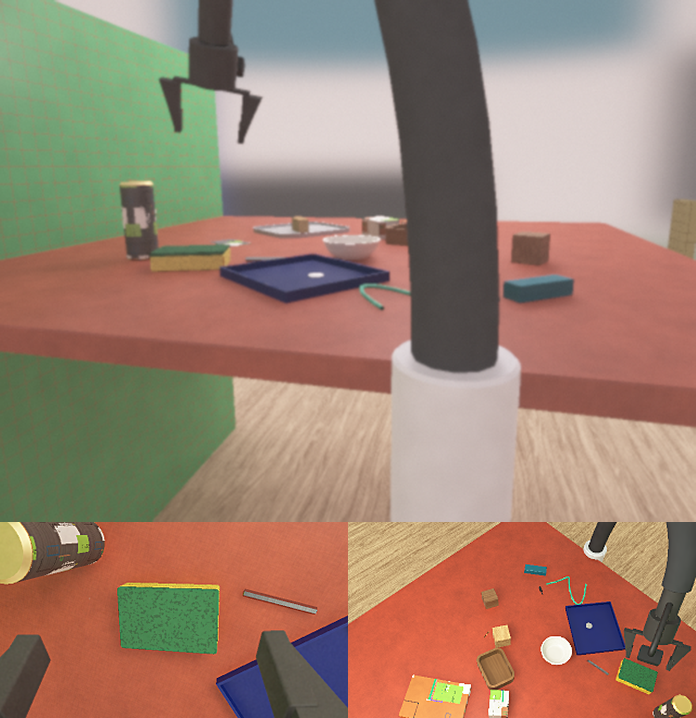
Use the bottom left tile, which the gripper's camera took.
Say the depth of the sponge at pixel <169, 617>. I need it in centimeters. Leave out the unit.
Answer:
30.3
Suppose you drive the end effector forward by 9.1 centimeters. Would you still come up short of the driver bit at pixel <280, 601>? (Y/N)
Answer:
Y
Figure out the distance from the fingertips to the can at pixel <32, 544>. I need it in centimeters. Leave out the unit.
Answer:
13.9
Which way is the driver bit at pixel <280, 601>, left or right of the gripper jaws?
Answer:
right
